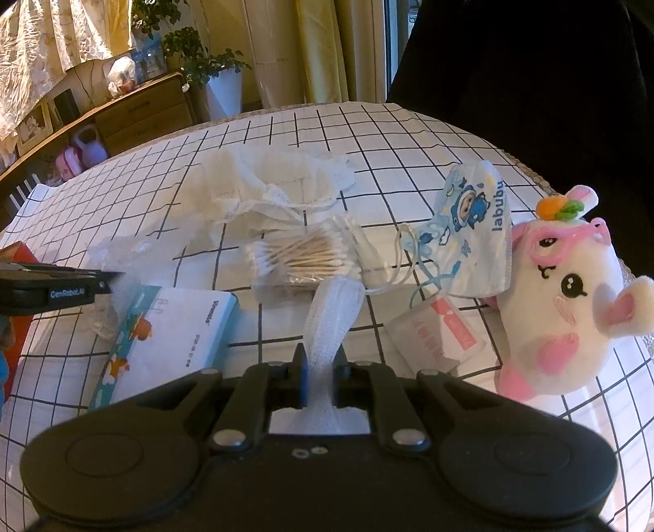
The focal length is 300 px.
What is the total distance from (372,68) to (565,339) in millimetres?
1552

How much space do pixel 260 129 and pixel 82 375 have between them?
411 mm

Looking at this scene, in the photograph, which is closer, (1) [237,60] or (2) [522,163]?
(2) [522,163]

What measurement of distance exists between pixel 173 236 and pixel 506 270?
289 mm

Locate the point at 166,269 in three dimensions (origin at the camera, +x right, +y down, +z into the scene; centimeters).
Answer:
(-14.0, -0.9, 25.2)

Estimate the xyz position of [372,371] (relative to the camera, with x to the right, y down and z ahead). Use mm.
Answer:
(16, 29, 92)

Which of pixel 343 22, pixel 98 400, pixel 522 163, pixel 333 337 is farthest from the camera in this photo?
pixel 343 22

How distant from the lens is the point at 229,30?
1245 millimetres

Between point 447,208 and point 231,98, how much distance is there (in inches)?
65.41

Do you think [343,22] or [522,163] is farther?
[343,22]

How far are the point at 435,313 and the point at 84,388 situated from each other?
0.274 meters

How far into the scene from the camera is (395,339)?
189 mm

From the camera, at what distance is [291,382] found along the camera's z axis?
0.093m

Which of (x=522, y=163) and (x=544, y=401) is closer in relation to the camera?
(x=544, y=401)

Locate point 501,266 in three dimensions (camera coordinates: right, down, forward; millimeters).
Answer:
(103, -7, 154)

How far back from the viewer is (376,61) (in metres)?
1.190

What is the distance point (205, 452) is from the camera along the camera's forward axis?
51 mm

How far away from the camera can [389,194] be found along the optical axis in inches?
11.42

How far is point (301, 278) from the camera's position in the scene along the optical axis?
20.6cm

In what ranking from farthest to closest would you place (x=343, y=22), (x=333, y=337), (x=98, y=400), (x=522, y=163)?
(x=343, y=22) > (x=522, y=163) > (x=98, y=400) > (x=333, y=337)

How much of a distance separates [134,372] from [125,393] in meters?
0.016

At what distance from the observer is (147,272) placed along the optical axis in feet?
0.827

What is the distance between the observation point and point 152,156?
1.443 feet
